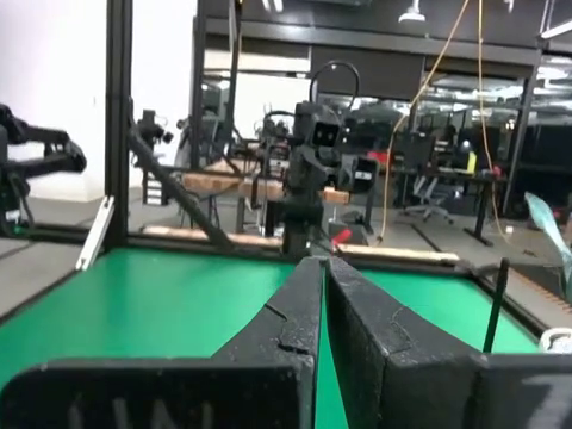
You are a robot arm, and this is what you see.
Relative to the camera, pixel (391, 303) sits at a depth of 7.6 cm.
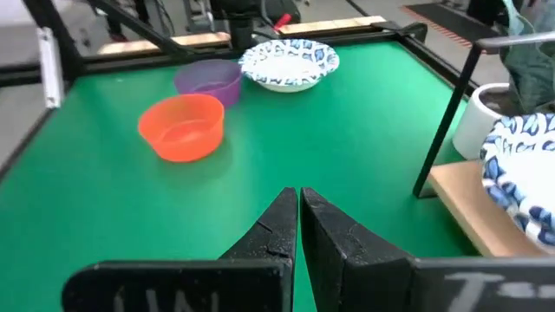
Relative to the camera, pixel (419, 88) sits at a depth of 52.1 cm.
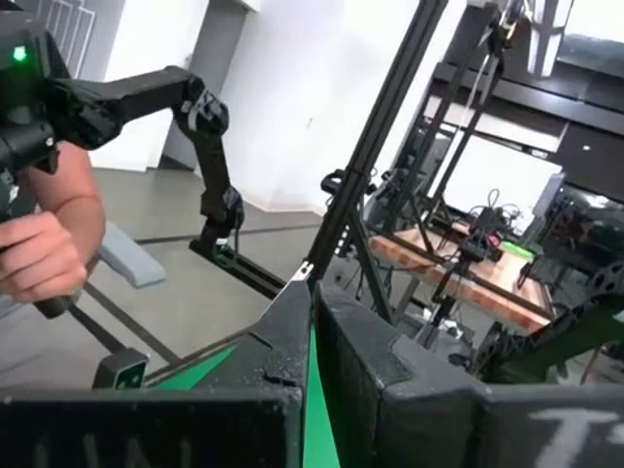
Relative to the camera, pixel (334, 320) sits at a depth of 8.3 cm.
